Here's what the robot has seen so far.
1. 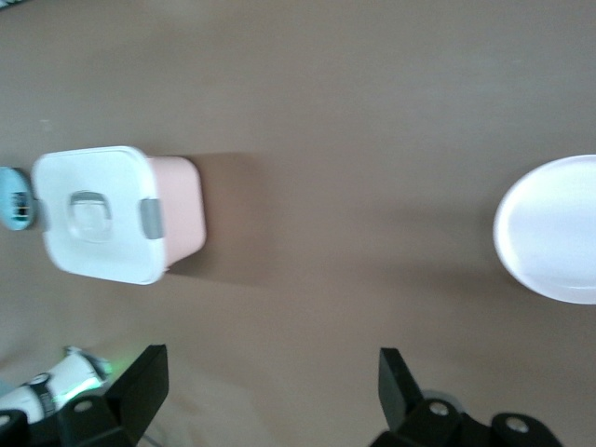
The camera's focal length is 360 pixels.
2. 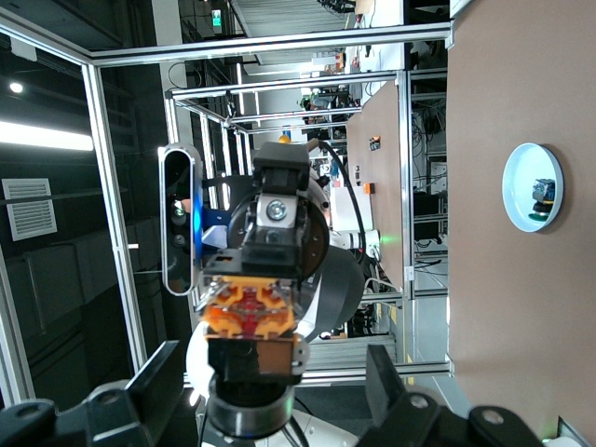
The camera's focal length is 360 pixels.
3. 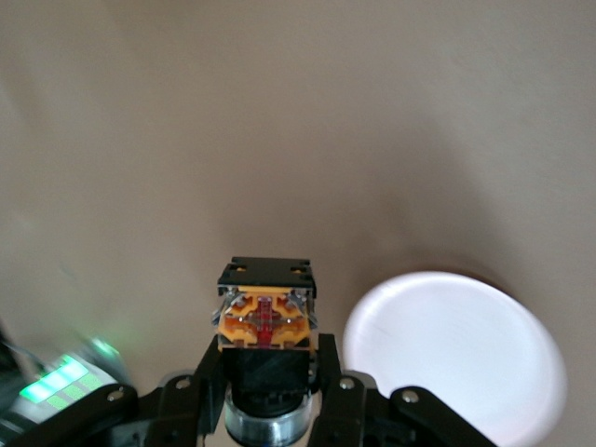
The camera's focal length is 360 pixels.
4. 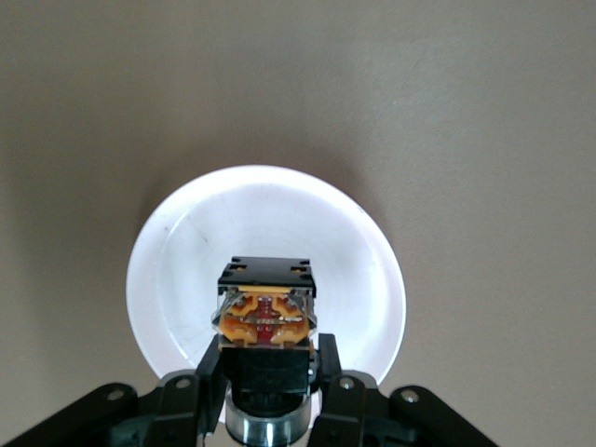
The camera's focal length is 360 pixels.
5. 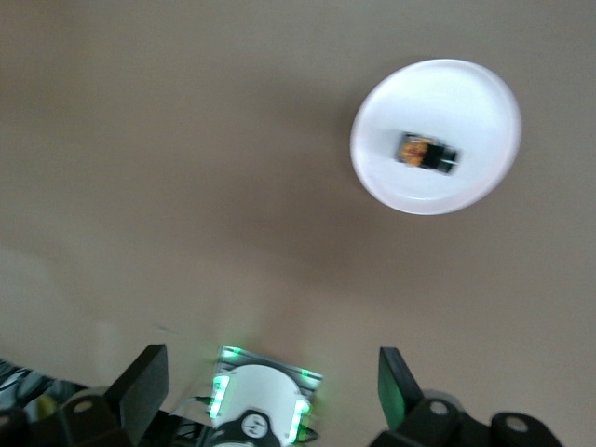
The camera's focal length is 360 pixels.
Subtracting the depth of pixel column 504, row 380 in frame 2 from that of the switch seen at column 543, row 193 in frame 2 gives -233 mm.
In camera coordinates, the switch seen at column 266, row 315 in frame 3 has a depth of 134 mm.
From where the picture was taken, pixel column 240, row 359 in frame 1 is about 763 mm away.
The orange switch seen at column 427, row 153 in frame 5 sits 419 mm from the camera.
